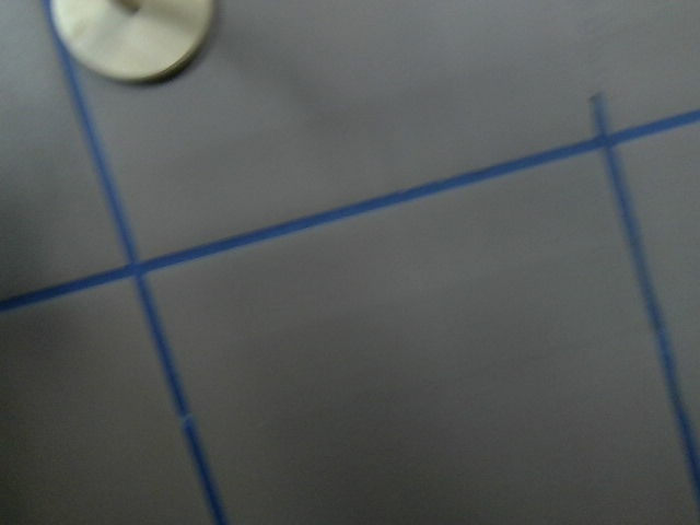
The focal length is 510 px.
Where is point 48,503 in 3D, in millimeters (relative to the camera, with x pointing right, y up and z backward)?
(-263, -209, -440)

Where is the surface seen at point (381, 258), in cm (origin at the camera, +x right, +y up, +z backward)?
(2.6, 0.5, -42.1)

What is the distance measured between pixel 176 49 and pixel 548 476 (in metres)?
0.47

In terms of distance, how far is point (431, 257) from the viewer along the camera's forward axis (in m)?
0.42

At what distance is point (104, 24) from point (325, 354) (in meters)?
0.32

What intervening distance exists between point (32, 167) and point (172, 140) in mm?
121

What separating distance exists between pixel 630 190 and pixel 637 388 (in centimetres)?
16.4

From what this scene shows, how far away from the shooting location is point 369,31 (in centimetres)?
41.3

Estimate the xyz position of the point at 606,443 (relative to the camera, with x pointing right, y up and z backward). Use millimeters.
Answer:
(215, -150, -424)

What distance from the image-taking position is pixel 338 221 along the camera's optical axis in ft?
1.38

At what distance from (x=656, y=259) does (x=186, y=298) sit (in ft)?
1.28

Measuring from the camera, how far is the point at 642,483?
0.42 meters

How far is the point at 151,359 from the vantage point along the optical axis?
1.418 ft

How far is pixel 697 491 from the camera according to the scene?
0.42m

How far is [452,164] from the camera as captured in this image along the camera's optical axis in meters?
0.42

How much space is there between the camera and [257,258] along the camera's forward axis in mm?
424

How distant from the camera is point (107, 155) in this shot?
1.387ft

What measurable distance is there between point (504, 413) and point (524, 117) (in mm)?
245
